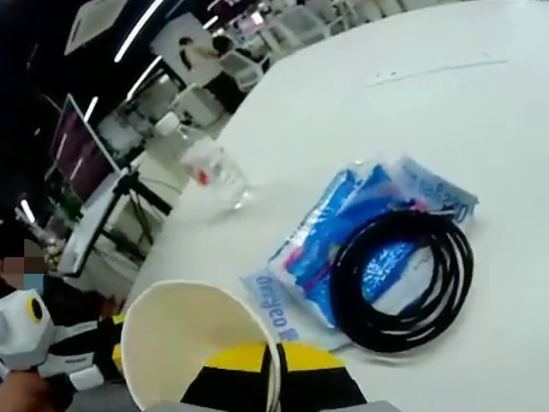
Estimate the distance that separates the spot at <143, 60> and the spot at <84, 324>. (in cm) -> Around 526.5 cm.
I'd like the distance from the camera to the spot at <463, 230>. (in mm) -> Around 173 mm.
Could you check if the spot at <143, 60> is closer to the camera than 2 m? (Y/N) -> N.
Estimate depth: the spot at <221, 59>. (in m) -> Around 2.391 m.
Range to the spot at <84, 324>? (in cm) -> Around 21.4 cm.
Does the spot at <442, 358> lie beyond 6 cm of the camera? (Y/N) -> Y.
